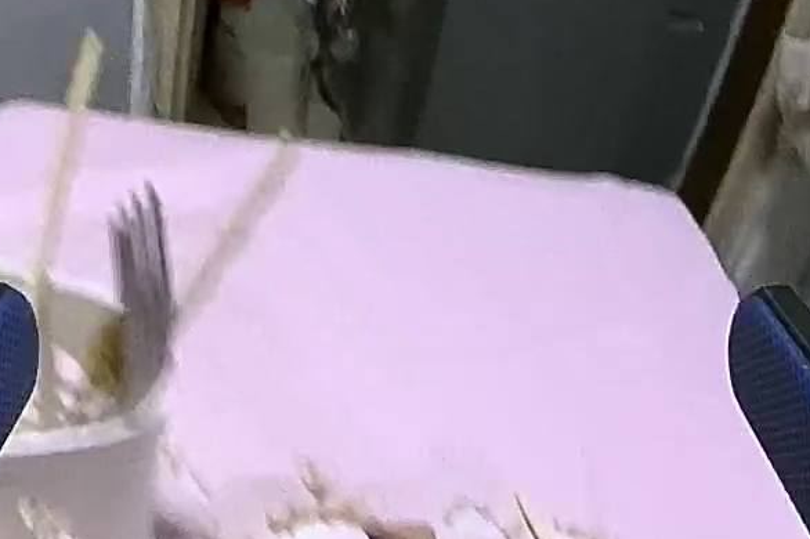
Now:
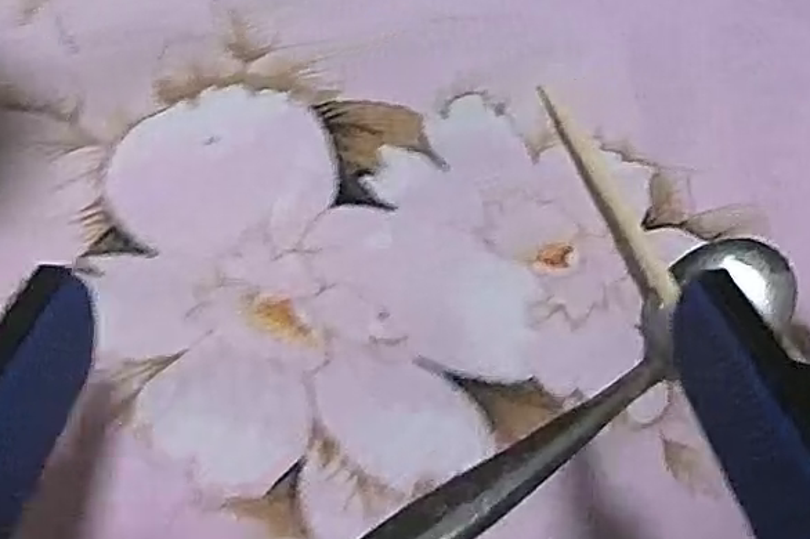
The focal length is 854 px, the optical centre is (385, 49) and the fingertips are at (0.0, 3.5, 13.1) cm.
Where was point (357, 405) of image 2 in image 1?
out of view
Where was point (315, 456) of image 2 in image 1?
out of view
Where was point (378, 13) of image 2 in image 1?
[405, 453]
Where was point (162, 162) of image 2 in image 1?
out of view
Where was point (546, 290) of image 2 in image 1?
out of view
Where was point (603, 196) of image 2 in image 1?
out of view
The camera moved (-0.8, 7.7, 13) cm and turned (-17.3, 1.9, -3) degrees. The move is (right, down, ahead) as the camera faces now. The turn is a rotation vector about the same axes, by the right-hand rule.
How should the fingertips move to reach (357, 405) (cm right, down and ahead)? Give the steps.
Match in image 1: out of view, so can't triangulate
Depth ≈ 15.6 cm
Right of the camera ≈ -0.5 cm
Down from the camera ≈ 6.9 cm
Offset = (right, down, depth) − fingertips = (-0.5, 6.9, 15.6) − (0.0, 3.5, 13.1) = (-0.5, 3.4, 2.5) cm
Between the fingers? no
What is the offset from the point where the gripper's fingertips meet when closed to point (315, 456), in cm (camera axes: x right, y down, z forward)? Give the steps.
Match in image 1: out of view, so can't triangulate
Depth ≈ 14.6 cm
Right of the camera ≈ -1.3 cm
Down from the camera ≈ 7.6 cm
Offset = (right, down, depth) − fingertips = (-1.3, 7.6, 14.6) − (0.0, 3.5, 13.1) = (-1.3, 4.1, 1.5) cm
Between the fingers? no
